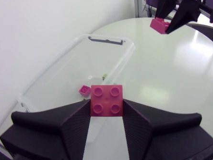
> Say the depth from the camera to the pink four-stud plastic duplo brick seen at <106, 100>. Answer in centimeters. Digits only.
10.1
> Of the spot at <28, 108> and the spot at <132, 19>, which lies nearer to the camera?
spot at <28, 108>
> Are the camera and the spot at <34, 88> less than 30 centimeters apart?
yes
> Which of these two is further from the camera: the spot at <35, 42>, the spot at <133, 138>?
spot at <35, 42>
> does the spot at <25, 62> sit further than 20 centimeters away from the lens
yes
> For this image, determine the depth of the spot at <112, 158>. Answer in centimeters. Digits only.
23.8
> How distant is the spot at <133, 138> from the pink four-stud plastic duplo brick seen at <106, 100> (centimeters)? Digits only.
4.5
